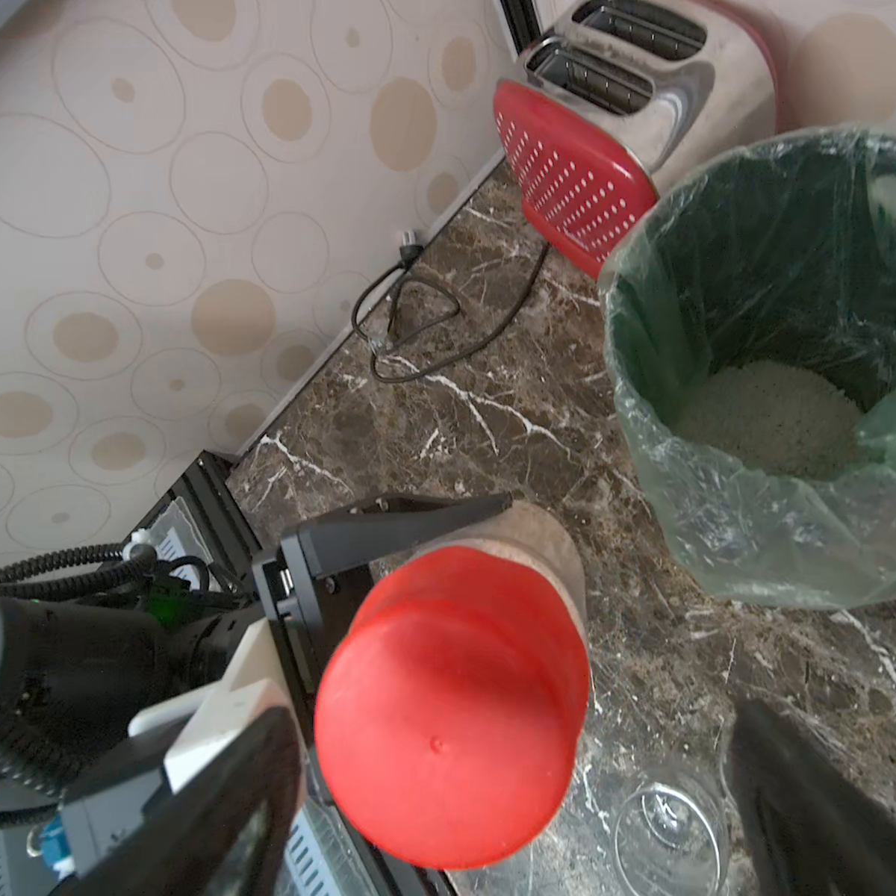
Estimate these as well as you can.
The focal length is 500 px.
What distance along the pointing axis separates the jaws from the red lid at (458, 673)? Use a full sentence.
The axial distance from the jaws to the red lid at (458, 673) is 1.8cm.

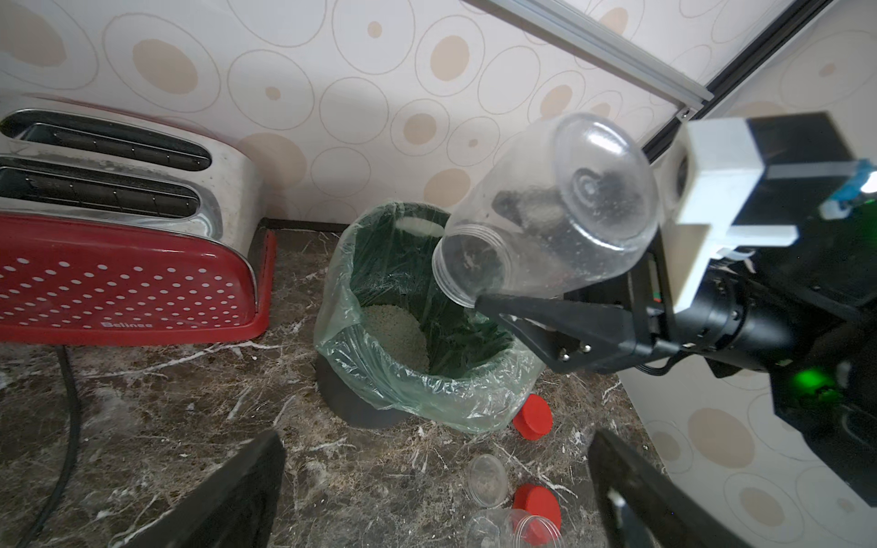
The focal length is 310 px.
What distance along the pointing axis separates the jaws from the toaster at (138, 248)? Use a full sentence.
The axial distance from the jaws to the toaster at (138, 248) is 19.0cm.

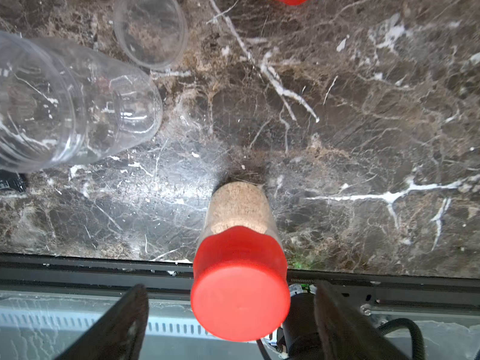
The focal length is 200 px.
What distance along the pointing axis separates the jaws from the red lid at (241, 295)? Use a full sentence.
The axial distance from the jaws to the red lid at (241, 295) is 1.9cm.

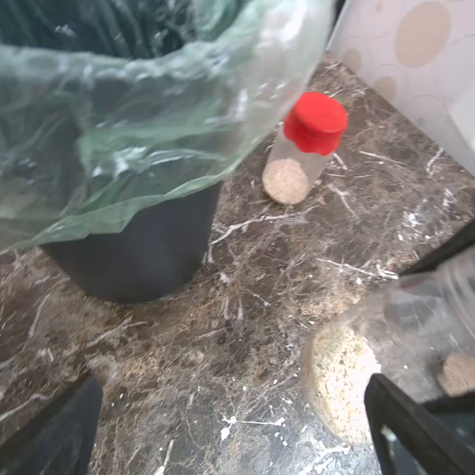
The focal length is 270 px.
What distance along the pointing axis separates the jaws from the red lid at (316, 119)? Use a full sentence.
The axial distance from the jaws to the red lid at (316, 119) is 25.1cm.

